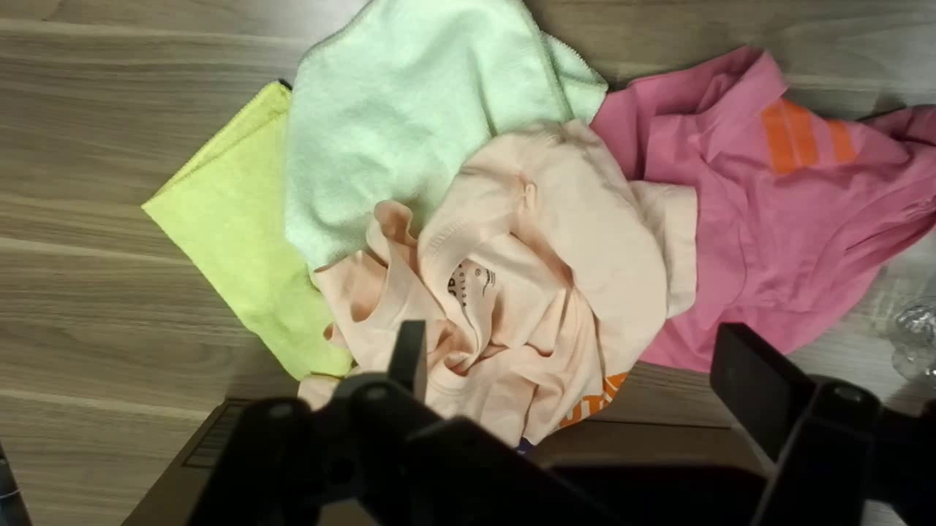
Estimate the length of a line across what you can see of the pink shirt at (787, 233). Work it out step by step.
Actual size ≈ 21.5 cm
Endpoints: (749, 48), (810, 341)
Apparent size = √((810 - 749)² + (341 - 48)²) = 299 px
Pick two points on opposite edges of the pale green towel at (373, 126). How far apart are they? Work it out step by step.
Actual size ≈ 18.8 cm
Endpoints: (284, 182), (538, 25)
Apparent size = √((538 - 284)² + (182 - 25)²) = 299 px
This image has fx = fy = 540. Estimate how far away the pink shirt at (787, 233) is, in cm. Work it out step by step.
Distance = focal length × actual size / apparent size = 540 × 21.5 / 299 = 38.8 cm
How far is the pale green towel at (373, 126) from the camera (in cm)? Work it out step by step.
Distance = focal length × actual size / apparent size = 540 × 18.8 / 299 = 34.0 cm
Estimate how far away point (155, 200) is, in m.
0.41
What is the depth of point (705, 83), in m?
0.34
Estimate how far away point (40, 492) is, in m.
0.57
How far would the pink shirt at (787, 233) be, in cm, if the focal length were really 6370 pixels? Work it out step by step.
Distance = focal length × actual size / apparent size = 6370 × 21.5 / 299 = 458.0 cm
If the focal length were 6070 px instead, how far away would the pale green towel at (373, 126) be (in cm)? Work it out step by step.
Distance = focal length × actual size / apparent size = 6070 × 18.8 / 299 = 381.7 cm
